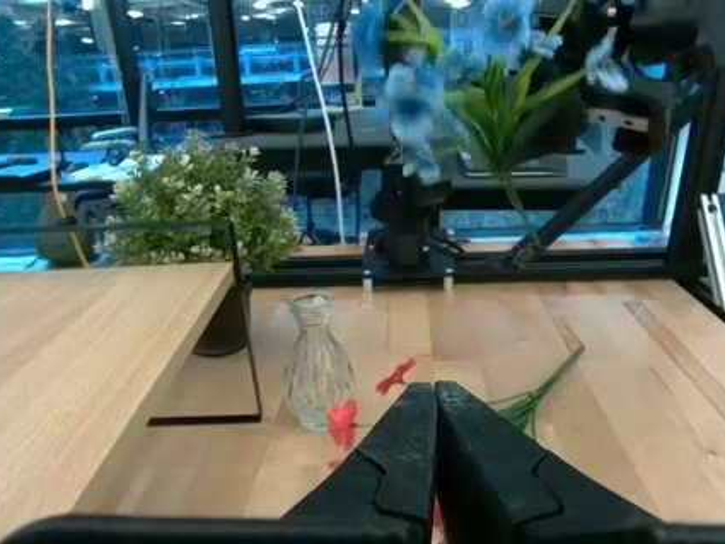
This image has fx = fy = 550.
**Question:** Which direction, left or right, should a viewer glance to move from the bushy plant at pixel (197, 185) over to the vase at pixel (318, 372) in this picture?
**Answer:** right

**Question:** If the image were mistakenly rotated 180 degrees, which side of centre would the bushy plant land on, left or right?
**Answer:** right

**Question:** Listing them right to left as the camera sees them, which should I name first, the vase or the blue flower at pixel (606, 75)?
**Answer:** the blue flower

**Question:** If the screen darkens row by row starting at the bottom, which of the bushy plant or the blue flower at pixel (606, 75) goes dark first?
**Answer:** the bushy plant

